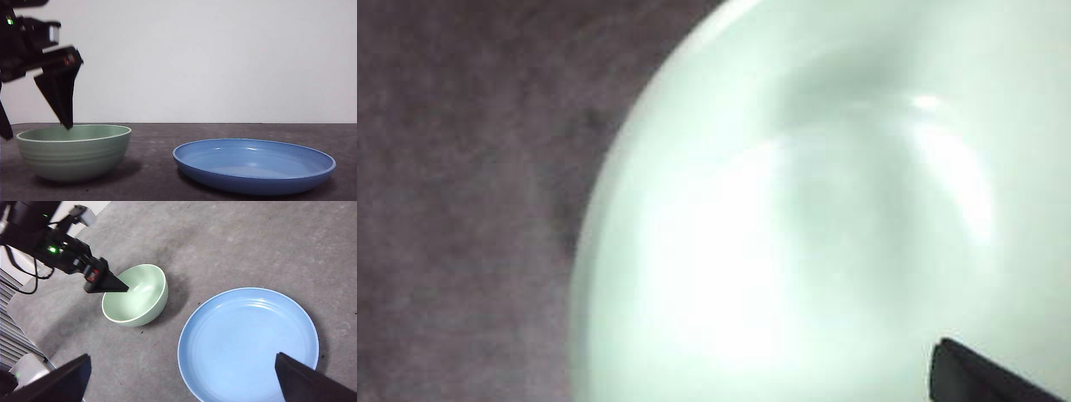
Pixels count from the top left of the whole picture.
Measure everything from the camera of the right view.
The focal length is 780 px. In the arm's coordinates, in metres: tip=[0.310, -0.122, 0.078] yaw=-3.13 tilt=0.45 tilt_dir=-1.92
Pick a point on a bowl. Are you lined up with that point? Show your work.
Bowl: at (874, 263)
Where the gripper would land: (632, 344)
Error right in the picture ≈ 0.061 m
Error up in the picture ≈ 0.012 m
Picture right, in the arm's axes = (cos(yaw), sin(yaw)) = (cos(-3.13), sin(-3.13)) = (-1.000, -0.012)
Picture up, in the arm's axes = (-sin(yaw), cos(yaw)) = (0.012, -1.000)
Move = error right × picture right + error up × picture up = 0.061 × (-1.000, -0.012) + 0.012 × (0.012, -1.000) = (-0.061, -0.013) m
Target = tip + move = (0.310, -0.122) + (-0.061, -0.013) = (0.249, -0.135) m
Length of the move = √((-0.061)² + (-0.013)²) = 0.062 m
Lined up (within 0.02 m)? 0.062 ≥ 0.02, so no
